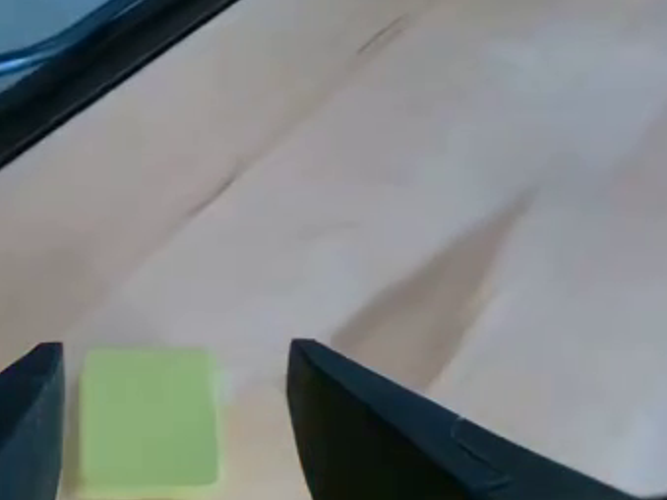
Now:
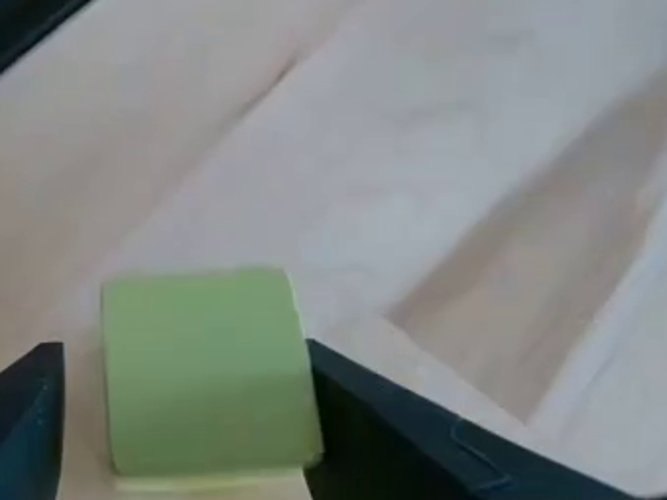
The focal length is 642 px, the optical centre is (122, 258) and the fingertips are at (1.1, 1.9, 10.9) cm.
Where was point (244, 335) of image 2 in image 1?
[175, 395]
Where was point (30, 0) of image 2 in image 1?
[31, 107]
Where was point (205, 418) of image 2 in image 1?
[147, 451]
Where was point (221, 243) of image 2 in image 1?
[163, 317]
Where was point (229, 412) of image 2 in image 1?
[163, 447]
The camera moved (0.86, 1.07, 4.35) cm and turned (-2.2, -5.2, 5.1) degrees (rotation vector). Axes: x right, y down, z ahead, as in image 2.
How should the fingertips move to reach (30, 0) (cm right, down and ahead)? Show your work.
In image 1: (31, 107)
Lens distortion: small
With the camera's turn undone = (31, 107) rotated by (2.2, 5.2, -5.1) degrees = (75, 88)
Parallax in y = 88 - 0 = 88 px
Pixels from centre = 88 - 258 = -170 px
Depth = (focal length * move down - pixels from centre * move ahead) / parallax = (642 * 1.07 - (-170) * 4.35) / 88 = (686.94 - (-739.5)) / 88 = 1426.44 / 88 = 16.2 cm
Right of the camera = (x - centre x) * depth / focal length = (30 - 122) * 16.2 / 642 = -2.3 cm
Down from the camera = (y - centre y) * depth / focal length = (0 - 258) * 16.2 / 642 = -6.5 cm
Offset = (right, down, depth) - fingertips = (-2.3, -6.5, 16.2) - (1.1, 1.9, 10.9) = (-3.4, -8.4, 5.3) cm
Between the fingers? no
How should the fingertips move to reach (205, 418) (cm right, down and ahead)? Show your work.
In image 1: (147, 451)
Lens distortion: small, but there's too little parallax to triangulate reliably
Estimated depth: about 9.2 cm
Right of the camera = (x - centre x) * depth / focal length = (205 - 122) * 9.2 / 642 = 1.2 cm
Down from the camera = (y - centre y) * depth / focal length = (418 - 258) * 9.2 / 642 = 2.3 cm
Offset = (right, down, depth) - fingertips = (1.2, 2.3, 9.2) - (1.1, 1.9, 10.9) = (0.1, 0.4, -1.7) cm
Between the fingers? yes
